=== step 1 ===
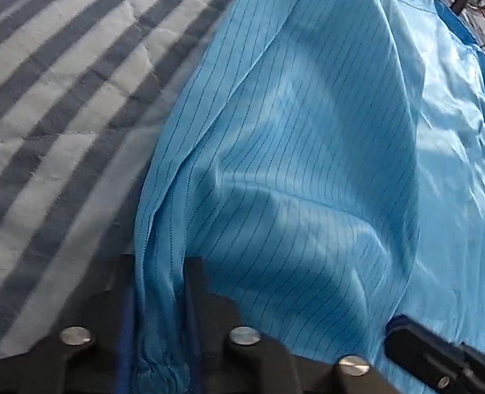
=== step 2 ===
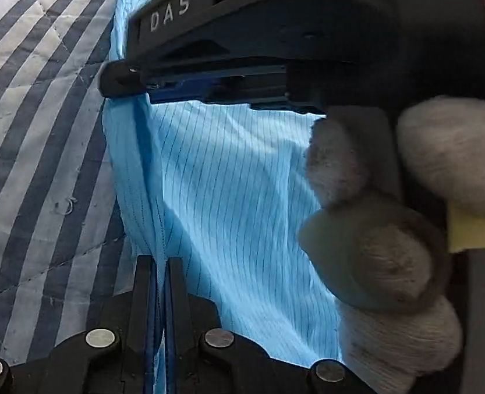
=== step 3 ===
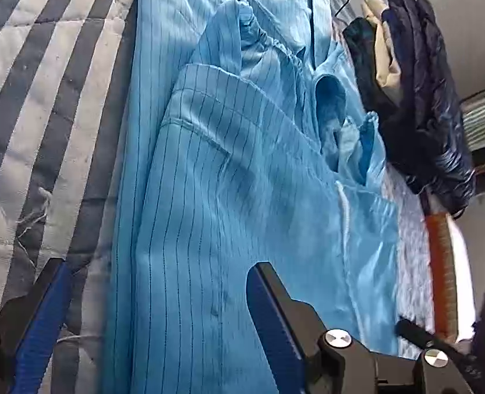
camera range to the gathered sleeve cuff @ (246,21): 22.6 centimeters
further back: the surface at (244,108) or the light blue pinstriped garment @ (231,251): the surface at (244,108)
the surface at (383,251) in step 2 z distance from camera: 9.3 centimeters
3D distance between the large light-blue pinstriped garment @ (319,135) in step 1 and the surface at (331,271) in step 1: 7.7 centimeters
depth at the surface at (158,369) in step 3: 11.3 centimeters
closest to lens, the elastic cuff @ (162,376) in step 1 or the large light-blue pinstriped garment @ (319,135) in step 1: the elastic cuff
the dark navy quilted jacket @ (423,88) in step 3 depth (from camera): 47.1 centimeters
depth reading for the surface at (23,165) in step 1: 10.4 centimeters
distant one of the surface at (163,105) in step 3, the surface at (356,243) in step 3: the surface at (356,243) in step 3
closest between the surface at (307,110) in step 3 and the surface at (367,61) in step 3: the surface at (307,110) in step 3
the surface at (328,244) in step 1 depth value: 15.7 centimeters
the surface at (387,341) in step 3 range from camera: 31.0 centimeters
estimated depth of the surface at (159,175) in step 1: 12.7 centimeters
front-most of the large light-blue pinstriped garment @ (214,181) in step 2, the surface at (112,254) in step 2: the surface at (112,254) in step 2
